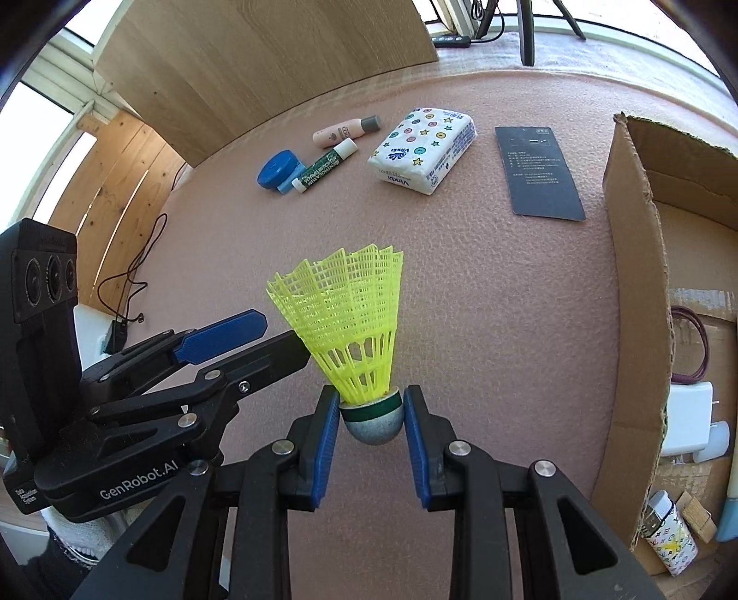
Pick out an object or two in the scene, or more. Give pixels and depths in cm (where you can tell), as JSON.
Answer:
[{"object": "box wall", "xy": [639, 296]}, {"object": "yellow plastic shuttlecock", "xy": [348, 323], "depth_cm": 10.5}]

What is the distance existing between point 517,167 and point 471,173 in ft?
0.116

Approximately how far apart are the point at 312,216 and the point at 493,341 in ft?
0.587

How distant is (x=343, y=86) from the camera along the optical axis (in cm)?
30.9

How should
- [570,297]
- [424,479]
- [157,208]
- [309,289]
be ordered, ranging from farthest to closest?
1. [157,208]
2. [570,297]
3. [309,289]
4. [424,479]

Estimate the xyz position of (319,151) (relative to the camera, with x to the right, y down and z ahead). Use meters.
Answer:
(-0.055, -0.182, 0.265)

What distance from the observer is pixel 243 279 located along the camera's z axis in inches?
9.97

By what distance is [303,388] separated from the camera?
0.189 meters

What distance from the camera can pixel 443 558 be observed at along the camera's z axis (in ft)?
0.383

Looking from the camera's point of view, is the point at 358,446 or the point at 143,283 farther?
the point at 143,283

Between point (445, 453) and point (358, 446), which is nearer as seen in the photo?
point (445, 453)

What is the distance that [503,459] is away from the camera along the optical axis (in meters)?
0.124

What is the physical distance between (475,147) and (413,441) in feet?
0.691

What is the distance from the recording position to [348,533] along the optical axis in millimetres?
144

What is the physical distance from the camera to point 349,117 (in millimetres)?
265

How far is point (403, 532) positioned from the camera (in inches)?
5.19

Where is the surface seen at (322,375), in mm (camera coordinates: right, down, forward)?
(-32, 36, 185)

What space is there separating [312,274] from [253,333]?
7.9 centimetres
